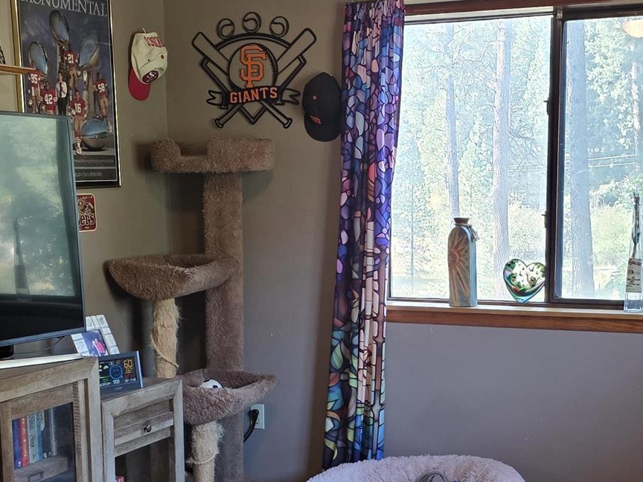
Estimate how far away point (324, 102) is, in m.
4.762
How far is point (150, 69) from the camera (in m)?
4.858
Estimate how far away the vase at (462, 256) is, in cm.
475.9
